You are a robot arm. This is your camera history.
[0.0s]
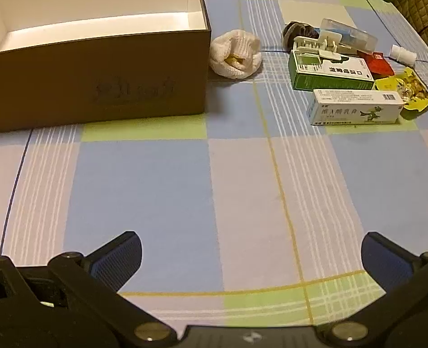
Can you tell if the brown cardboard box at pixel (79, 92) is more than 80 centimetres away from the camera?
no

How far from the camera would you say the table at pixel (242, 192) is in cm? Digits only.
34.3

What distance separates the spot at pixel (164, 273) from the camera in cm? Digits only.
29.0

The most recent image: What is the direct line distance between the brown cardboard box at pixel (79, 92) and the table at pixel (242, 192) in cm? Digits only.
20.7

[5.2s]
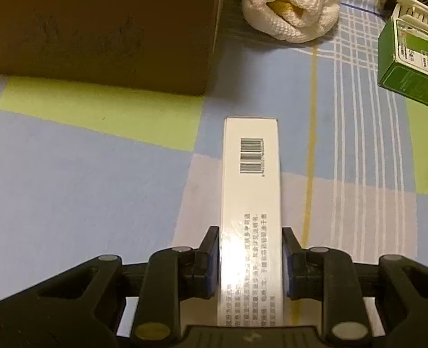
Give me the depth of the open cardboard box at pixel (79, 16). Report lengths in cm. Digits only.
15.1

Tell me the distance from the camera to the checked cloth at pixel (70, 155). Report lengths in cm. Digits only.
19.1

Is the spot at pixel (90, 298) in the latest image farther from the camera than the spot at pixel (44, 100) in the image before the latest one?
no

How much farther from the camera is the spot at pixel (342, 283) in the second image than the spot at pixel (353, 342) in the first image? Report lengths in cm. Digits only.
2.3

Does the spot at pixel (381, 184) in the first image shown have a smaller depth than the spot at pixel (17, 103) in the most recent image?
no

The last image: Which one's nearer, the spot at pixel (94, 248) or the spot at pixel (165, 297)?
spot at pixel (165, 297)

